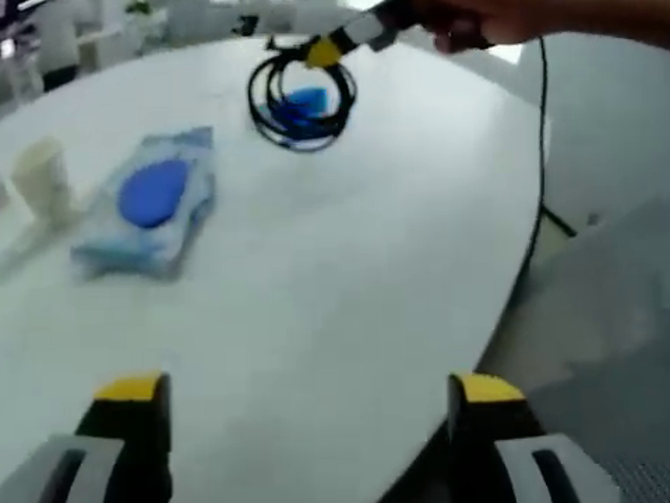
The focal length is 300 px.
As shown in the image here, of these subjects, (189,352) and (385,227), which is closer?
(189,352)

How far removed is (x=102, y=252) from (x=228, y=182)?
0.503 ft

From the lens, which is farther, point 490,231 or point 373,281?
point 490,231

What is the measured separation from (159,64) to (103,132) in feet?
1.550

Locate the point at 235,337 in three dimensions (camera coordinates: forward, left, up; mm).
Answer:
(190, 68, -59)

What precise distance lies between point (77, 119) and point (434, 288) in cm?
66.4

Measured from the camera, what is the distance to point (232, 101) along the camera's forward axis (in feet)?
1.498

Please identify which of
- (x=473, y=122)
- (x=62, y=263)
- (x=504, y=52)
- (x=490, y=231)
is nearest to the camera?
(x=62, y=263)

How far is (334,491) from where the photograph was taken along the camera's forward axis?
13.4cm

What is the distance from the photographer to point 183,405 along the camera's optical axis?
0.491 feet

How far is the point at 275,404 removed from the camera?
0.542 ft

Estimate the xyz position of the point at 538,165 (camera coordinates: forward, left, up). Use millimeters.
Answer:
(563, -488, 203)

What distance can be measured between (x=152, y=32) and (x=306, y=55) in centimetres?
312.3

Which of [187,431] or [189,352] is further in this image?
[189,352]

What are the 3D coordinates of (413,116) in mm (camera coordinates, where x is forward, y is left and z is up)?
(542, -164, 270)

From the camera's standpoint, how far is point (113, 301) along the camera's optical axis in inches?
7.17

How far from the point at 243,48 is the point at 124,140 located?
71.9 cm

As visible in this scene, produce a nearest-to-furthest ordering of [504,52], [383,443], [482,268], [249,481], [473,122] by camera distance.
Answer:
[249,481], [383,443], [482,268], [473,122], [504,52]

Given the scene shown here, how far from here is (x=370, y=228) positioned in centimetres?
28.9

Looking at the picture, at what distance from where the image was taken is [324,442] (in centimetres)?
15.5

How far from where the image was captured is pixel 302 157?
0.356m

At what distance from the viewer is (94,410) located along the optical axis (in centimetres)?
6.3

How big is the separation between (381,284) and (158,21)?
10.794 ft
